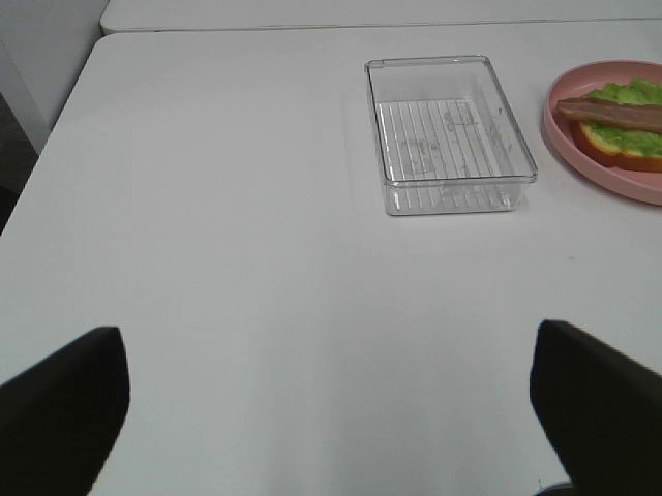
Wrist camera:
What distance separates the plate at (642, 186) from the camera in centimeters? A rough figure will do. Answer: 46 centimetres
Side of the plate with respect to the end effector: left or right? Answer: Right
